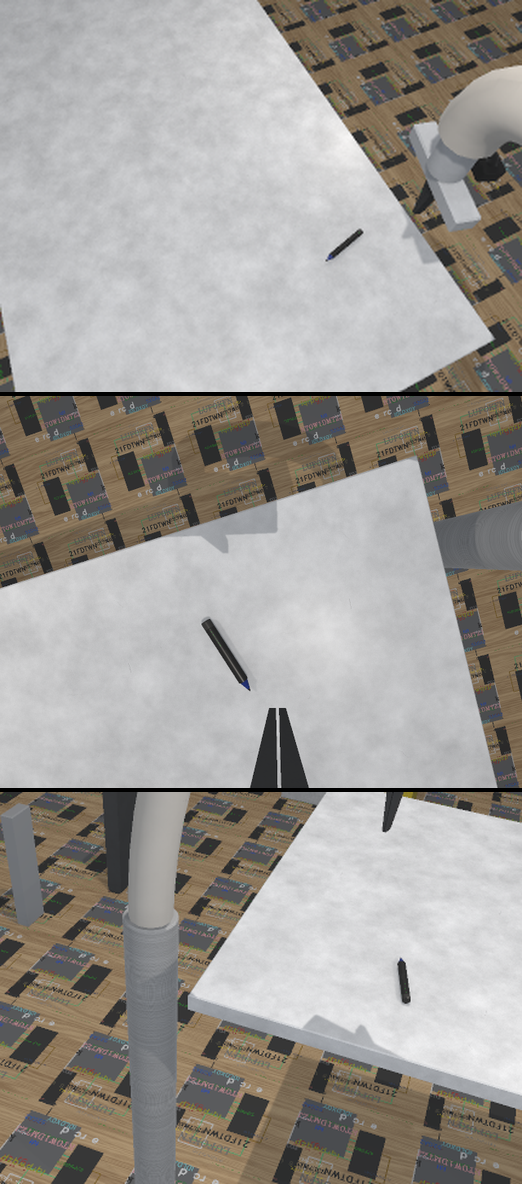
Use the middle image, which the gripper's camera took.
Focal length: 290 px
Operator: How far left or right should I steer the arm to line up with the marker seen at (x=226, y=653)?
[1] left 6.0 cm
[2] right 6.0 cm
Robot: [1]
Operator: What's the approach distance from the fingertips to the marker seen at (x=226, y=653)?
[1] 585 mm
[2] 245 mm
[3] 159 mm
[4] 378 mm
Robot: [2]
